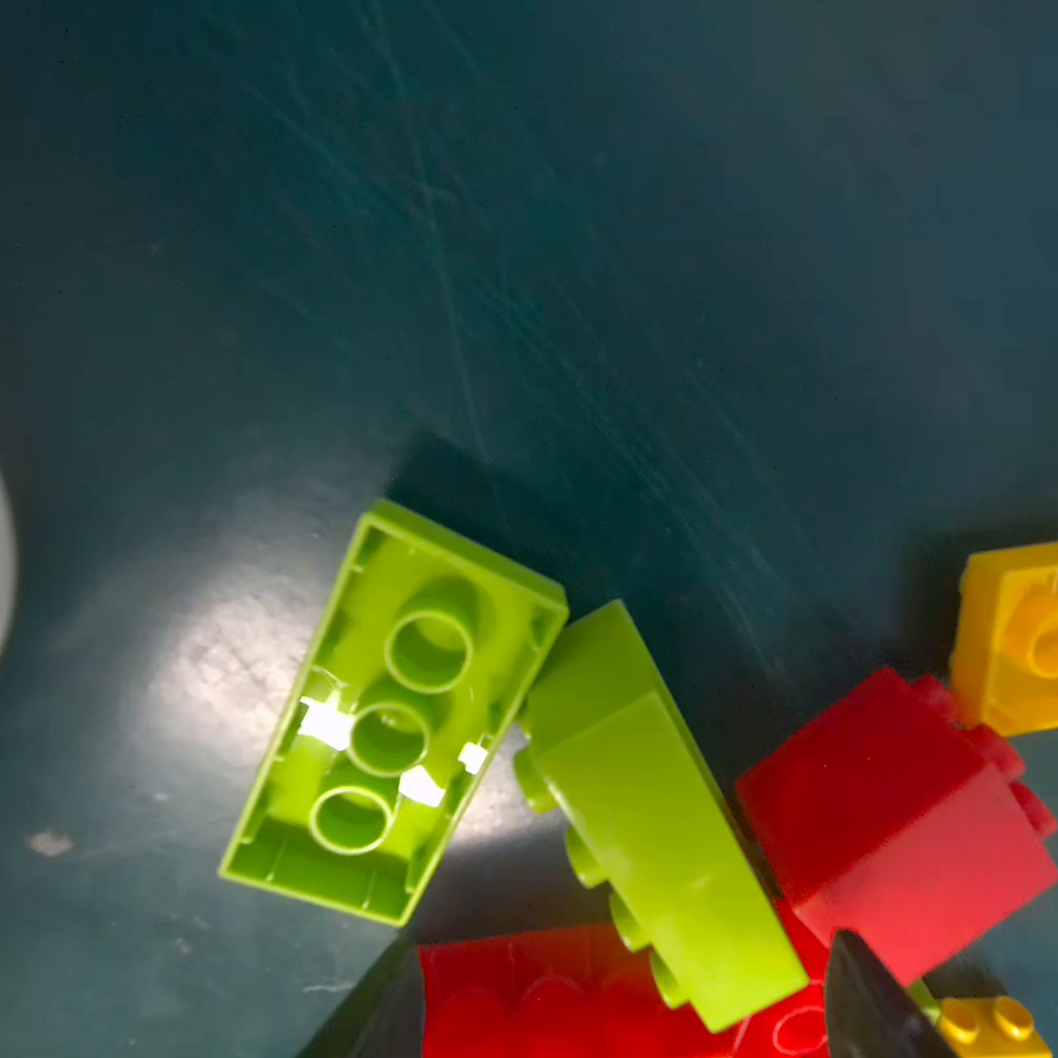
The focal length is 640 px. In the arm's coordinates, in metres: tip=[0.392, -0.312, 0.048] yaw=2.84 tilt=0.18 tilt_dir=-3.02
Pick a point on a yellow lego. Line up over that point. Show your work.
Yellow lego: at (1056, 618)
Where the gripper would land: (612, 915)
Offset right in the picture ≈ 0.079 m
Offset up in the picture ≈ 0.035 m
Picture right, in the arm's axes = (cos(yaw), sin(yaw)) = (cos(2.84), sin(2.84)) = (-0.955, 0.297)
Picture up, in the arm's axes = (-sin(yaw), cos(yaw)) = (-0.297, -0.955)
Move = offset right · picture right + offset up · picture up = 0.079 · (-0.955, 0.297) + 0.035 · (-0.297, -0.955) = (-0.086, -0.010) m
New position = tip + move = (0.392, -0.312) + (-0.086, -0.010) = (0.306, -0.322) m
Distance to move = √((-0.086)² + (-0.010)²) = 0.087 m
Lined up to begin with (within 0.02 m)? 0.087 ≥ 0.02, so no
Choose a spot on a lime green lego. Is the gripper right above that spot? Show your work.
Lime green lego: at (439, 626)
Where the gripper would land: (612, 915)
Offset right in the picture ≈ -0.023 m
Offset up in the picture ≈ 0.040 m
Picture right, in the arm's axes = (cos(yaw), sin(yaw)) = (cos(2.84), sin(2.84)) = (-0.955, 0.297)
Picture up, in the arm's axes = (-sin(yaw), cos(yaw)) = (-0.297, -0.955)
Move = offset right · picture right + offset up · picture up = -0.023 · (-0.955, 0.297) + 0.040 · (-0.297, -0.955) = (0.010, -0.045) m
New position = tip + move = (0.392, -0.312) + (0.010, -0.045) = (0.402, -0.357) m
Distance to move = √(0.010² + (-0.045)²) = 0.046 m
Lined up (within 0.02 m)? 0.046 ≥ 0.02, so no
